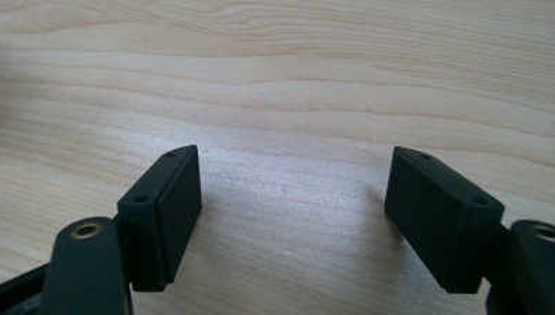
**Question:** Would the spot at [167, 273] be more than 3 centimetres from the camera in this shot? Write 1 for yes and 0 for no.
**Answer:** 1

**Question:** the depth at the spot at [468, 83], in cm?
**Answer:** 13.4 centimetres

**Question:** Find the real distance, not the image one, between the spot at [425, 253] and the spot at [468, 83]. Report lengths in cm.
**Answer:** 9.3 centimetres

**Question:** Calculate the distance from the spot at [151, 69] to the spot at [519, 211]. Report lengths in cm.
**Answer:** 15.3 centimetres

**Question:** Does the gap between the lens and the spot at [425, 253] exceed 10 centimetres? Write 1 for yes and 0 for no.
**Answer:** 0

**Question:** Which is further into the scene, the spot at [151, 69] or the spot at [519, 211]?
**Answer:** the spot at [151, 69]

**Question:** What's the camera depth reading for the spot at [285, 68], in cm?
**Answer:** 13.5 centimetres

